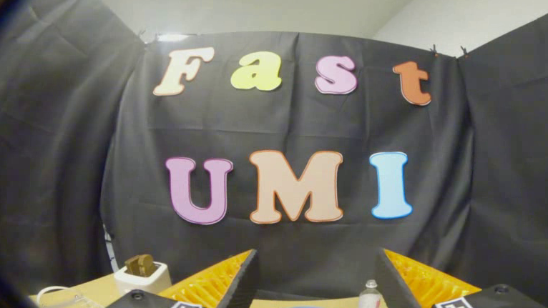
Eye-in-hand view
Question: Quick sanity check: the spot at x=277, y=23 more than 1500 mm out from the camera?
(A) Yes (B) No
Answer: (A) Yes

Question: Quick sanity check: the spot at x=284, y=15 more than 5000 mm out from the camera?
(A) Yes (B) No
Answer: (B) No

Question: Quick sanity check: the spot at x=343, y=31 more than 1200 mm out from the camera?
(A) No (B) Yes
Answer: (B) Yes

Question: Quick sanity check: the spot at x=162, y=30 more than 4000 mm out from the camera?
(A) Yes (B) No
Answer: (B) No

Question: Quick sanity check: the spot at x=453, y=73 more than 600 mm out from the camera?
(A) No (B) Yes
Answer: (B) Yes

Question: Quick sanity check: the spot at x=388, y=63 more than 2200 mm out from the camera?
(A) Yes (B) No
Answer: (B) No

